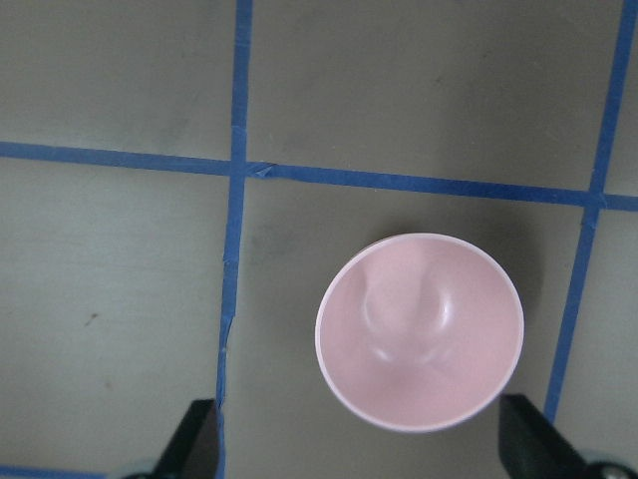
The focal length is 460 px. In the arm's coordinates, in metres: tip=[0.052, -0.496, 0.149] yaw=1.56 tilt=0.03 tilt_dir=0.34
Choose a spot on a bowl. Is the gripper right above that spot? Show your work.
Bowl: pixel (420, 326)
Where the gripper would land: (338, 301)
Error right in the image ≈ 0.057 m
Error up in the image ≈ -0.023 m
Image right, in the arm's axes = (cos(yaw), sin(yaw)) = (cos(1.56), sin(1.56)) = (0.011, 1.000)
Image up, in the arm's axes = (-sin(yaw), cos(yaw)) = (-1.000, 0.011)
Move = error right * image right + error up * image up = 0.057 * (0.011, 1.000) + (-0.023) * (-1.000, 0.011) = (0.024, 0.057) m
New position = tip + move = (0.052, -0.496) + (0.024, 0.057) = (0.076, -0.439) m
Distance to move = sqrt(0.024^2 + 0.057^2) = 0.062 m
Lined up (within 0.02 m)? 0.062 >= 0.02, so no
